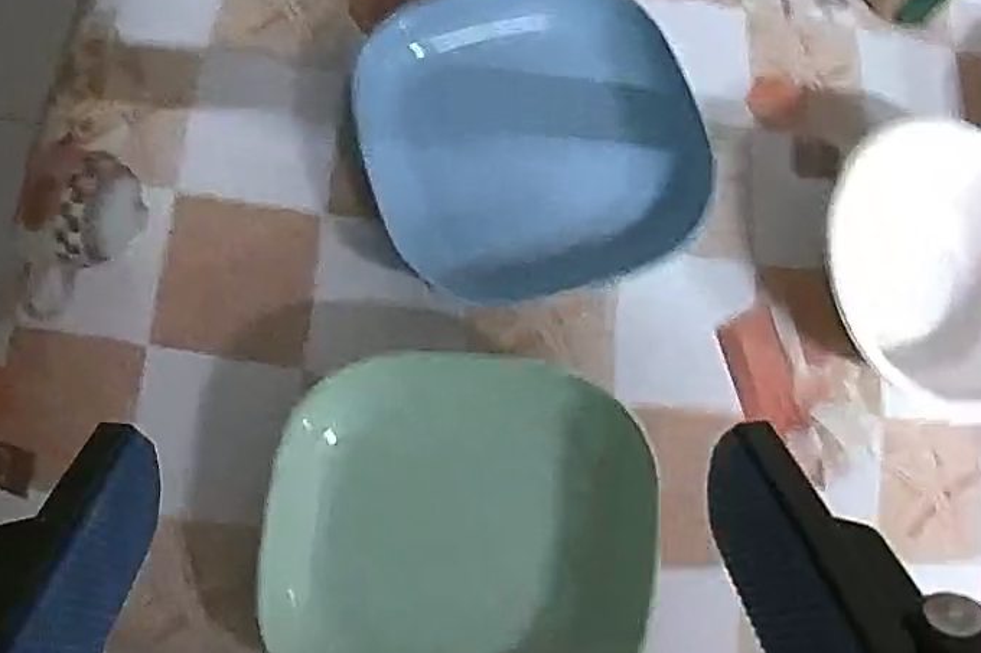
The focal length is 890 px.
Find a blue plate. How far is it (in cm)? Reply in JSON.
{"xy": [528, 124], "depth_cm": 38.3}
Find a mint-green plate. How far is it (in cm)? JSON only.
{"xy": [465, 515], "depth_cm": 32.0}
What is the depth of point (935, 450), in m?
0.34
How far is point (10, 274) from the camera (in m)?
0.35
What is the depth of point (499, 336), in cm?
35.3
